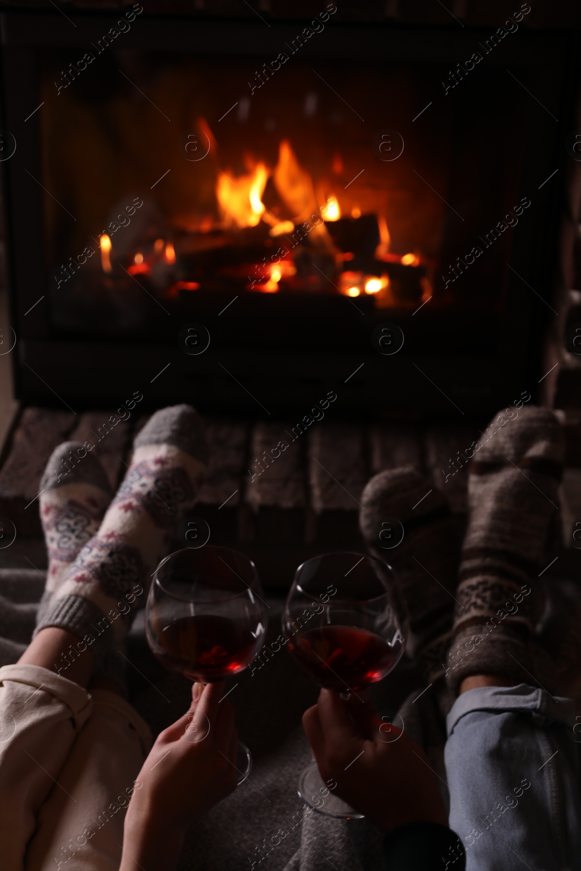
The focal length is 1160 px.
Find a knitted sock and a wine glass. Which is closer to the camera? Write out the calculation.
Knitted sock: pixel (507, 550), depth ≈ 124.5 cm
Wine glass: pixel (342, 638), depth ≈ 91.2 cm
Comparison: 91.2 < 124.5
Closer to the camera: wine glass
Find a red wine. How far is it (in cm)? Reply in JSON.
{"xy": [206, 647], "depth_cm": 90.9}
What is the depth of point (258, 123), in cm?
137.4
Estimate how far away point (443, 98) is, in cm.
135.6
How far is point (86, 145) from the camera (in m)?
1.40
